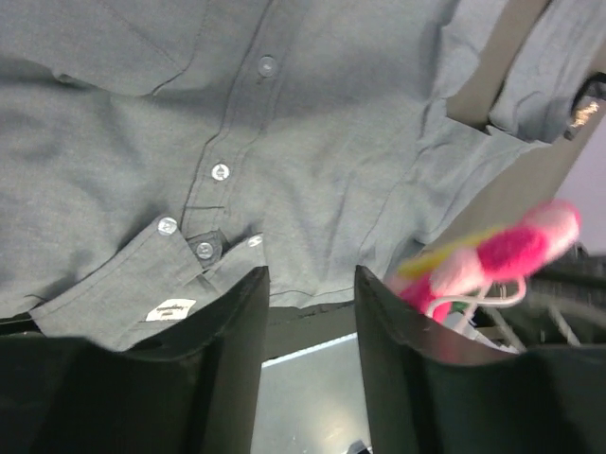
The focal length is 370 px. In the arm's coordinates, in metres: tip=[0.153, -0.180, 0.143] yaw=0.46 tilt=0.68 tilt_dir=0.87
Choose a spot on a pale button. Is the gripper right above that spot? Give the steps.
Pale button: pixel (220, 172)
Where the gripper would land: (190, 162)
Gap right in the picture ≈ 0.017 m
Gap up in the picture ≈ -0.012 m
Picture right, in the arm's axes = (cos(yaw), sin(yaw)) = (cos(0.46), sin(0.46)) = (0.896, 0.444)
Picture up, in the arm's axes = (-sin(yaw), cos(yaw)) = (-0.444, 0.896)
Move = gap right × picture right + gap up × picture up = 0.017 × (0.896, 0.444) + (-0.012) × (-0.444, 0.896) = (0.021, -0.003) m
New position = tip + move = (0.153, -0.180) + (0.021, -0.003) = (0.174, -0.183) m
Length of the move = √(0.021² + (-0.003)²) = 0.021 m
Lined up (within 0.02 m)? 0.021 ≥ 0.02, so no
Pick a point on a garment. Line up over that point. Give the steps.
Garment: pixel (280, 127)
Where the gripper would land: (190, 162)
Gap right in the picture ≈ 0.058 m
Gap up in the picture ≈ 0.015 m
Picture right, in the arm's axes = (cos(yaw), sin(yaw)) = (cos(0.46), sin(0.46)) = (0.896, 0.444)
Picture up, in the arm's axes = (-sin(yaw), cos(yaw)) = (-0.444, 0.896)
Move = gap right × picture right + gap up × picture up = 0.058 × (0.896, 0.444) + 0.015 × (-0.444, 0.896) = (0.045, 0.039) m
New position = tip + move = (0.153, -0.180) + (0.045, 0.039) = (0.198, -0.141) m
Length of the move = √(0.045² + 0.039²) = 0.060 m
Lined up to begin with (within 0.02 m)? 0.060 ≥ 0.02, so no
